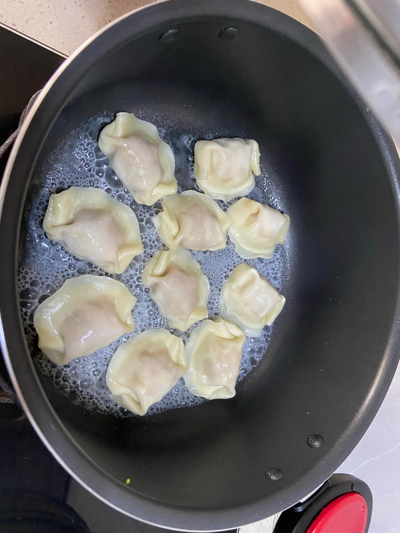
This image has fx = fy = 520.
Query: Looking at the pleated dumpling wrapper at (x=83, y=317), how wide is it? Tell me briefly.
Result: 2.0 inches wide.
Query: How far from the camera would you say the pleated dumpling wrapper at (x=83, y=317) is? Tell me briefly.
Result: About 13.8 inches.
